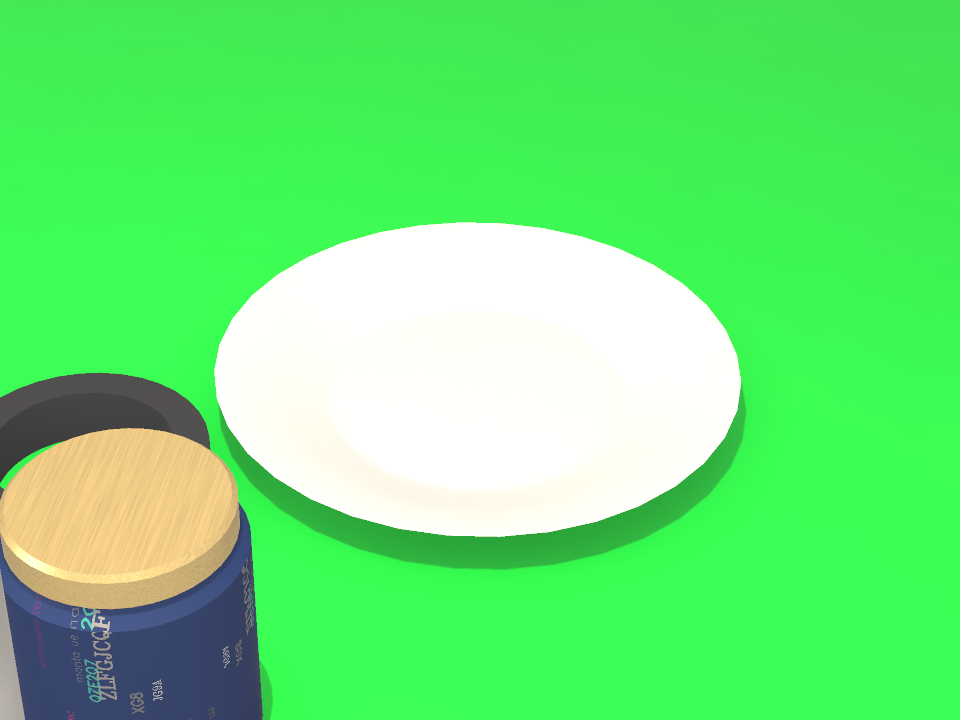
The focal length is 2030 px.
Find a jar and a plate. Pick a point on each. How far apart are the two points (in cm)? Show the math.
Jar: pixel (130, 582), depth ≈ 64.7 cm
Plate: pixel (477, 379), depth ≈ 91.2 cm
Offset across the image ≈ 12.7 cm
Depth offset = 91.2 − 64.7 = 26.5 cm
Total distance = √(offset across the image² + depth offset²) = √(12.7² + 26.5²) = 29.4 cm
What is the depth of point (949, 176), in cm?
107.0
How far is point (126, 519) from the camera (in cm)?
66.8
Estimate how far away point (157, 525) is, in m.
0.67
